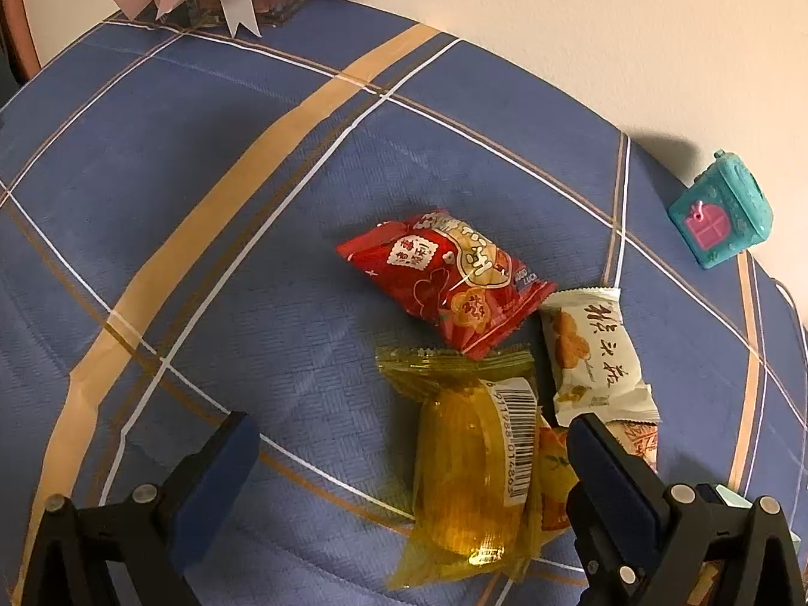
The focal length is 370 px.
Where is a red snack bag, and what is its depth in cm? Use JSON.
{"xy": [449, 283], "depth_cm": 15.2}
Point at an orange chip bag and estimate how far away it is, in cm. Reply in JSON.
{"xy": [640, 439], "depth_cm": 14.6}
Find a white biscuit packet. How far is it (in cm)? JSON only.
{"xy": [595, 361], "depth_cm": 16.7}
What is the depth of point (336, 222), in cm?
19.0
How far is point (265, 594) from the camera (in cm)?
12.0
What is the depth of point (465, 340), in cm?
14.6
